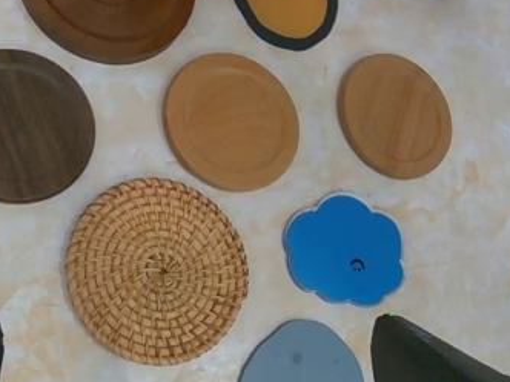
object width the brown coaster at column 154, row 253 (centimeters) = 10.5
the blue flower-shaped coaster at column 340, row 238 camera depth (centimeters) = 42.6
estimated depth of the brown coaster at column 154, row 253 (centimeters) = 38.0
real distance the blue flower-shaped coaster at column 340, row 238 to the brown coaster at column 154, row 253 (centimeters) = 12.6
